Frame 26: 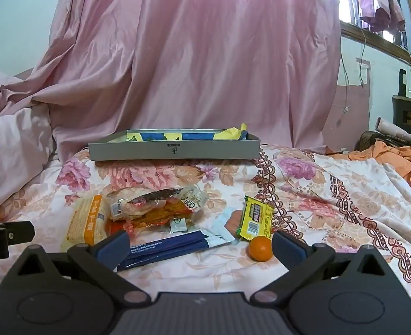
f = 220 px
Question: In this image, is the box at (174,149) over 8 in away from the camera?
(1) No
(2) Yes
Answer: 2

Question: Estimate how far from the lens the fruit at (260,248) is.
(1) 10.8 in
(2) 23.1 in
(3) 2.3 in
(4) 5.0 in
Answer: 1

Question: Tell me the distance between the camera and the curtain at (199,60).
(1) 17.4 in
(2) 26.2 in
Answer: 2

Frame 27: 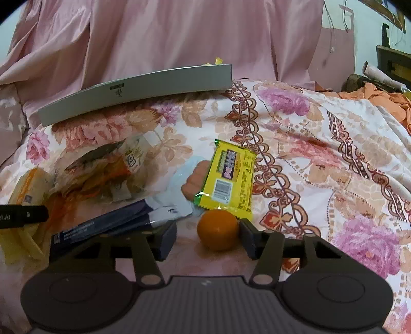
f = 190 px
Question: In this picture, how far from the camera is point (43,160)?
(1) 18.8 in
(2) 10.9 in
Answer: 2

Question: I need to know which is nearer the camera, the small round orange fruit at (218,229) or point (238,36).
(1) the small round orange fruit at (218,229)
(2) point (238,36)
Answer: 1

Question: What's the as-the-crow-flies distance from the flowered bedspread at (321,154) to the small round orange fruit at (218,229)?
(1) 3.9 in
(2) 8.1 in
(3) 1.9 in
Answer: 2

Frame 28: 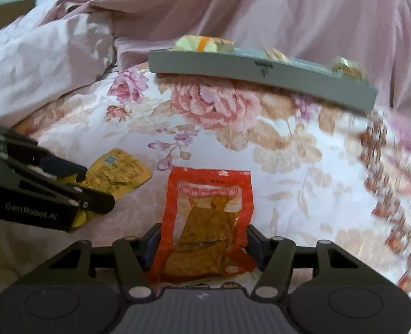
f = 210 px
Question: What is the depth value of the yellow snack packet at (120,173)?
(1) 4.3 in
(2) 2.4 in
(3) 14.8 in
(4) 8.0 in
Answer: 4

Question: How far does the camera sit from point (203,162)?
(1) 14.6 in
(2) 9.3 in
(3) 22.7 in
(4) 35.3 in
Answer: 2

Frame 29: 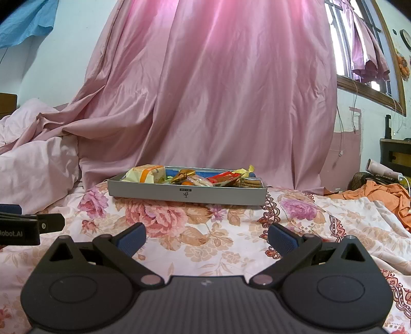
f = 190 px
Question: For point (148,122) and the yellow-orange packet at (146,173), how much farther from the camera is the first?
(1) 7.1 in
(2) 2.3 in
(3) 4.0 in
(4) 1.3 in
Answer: 1

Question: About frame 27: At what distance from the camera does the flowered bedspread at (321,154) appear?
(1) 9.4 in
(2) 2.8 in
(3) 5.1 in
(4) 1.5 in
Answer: 1

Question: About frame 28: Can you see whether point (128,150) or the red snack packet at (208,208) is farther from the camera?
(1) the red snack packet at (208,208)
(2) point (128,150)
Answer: 2

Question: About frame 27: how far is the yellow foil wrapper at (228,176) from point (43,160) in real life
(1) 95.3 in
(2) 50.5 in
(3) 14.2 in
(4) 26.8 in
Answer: 3

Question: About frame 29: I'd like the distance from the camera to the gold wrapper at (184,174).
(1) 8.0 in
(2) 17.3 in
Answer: 2

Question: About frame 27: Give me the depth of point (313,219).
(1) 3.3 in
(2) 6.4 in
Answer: 2

